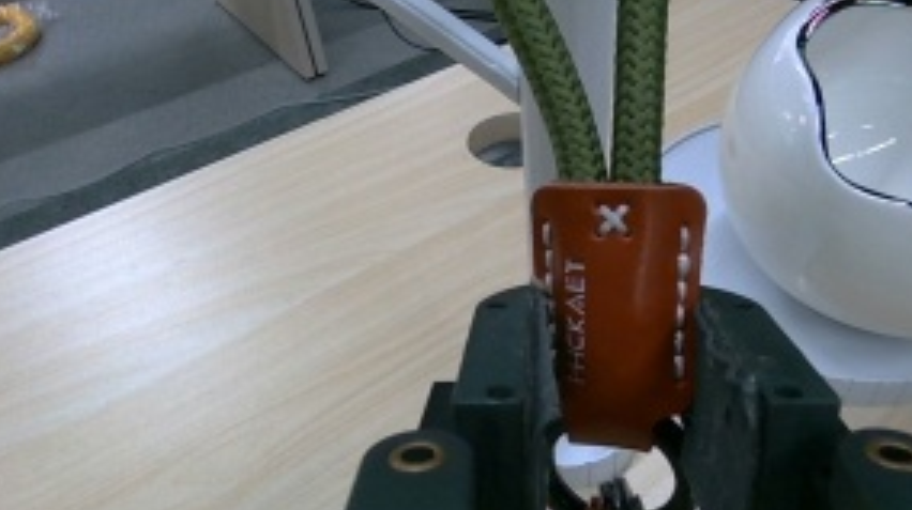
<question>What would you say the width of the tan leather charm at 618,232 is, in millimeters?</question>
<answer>19</answer>
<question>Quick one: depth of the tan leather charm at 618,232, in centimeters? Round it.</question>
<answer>9</answer>
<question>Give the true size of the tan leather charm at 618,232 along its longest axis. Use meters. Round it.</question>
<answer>0.03</answer>
